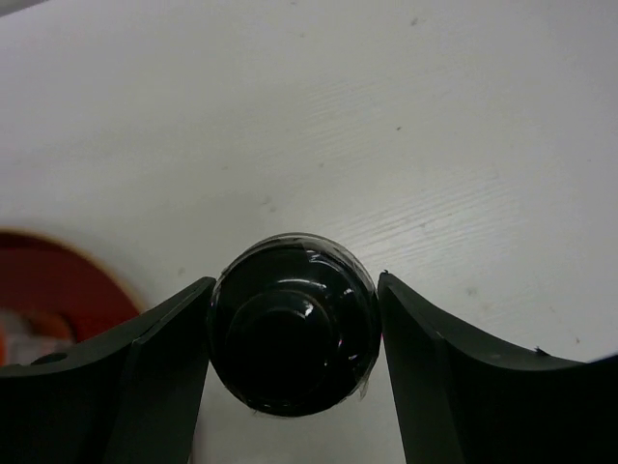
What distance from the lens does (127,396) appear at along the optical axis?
0.075 meters

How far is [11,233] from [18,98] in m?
0.116

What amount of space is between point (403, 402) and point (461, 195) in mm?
179

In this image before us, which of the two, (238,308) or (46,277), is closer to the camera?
(238,308)

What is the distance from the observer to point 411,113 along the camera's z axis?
27.1cm

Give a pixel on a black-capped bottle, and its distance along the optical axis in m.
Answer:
(289, 333), 0.096 m

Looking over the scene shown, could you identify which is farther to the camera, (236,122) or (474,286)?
(236,122)

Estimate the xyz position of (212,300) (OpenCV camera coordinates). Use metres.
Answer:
(-0.028, 0.019, 0.110)

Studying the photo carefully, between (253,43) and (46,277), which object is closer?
(46,277)

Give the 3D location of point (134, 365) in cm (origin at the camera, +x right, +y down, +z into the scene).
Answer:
(-3.6, 2.7, 7.8)

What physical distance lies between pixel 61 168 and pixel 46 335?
0.124 meters

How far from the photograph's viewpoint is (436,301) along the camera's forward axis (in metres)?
0.242

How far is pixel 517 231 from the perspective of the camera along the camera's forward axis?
0.247m

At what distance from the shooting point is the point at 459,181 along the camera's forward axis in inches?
10.14

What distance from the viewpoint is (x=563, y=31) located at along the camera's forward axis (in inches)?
10.83

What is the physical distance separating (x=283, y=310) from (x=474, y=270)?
0.607 feet

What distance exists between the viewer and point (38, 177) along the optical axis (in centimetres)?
28.7

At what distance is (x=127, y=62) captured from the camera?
303mm
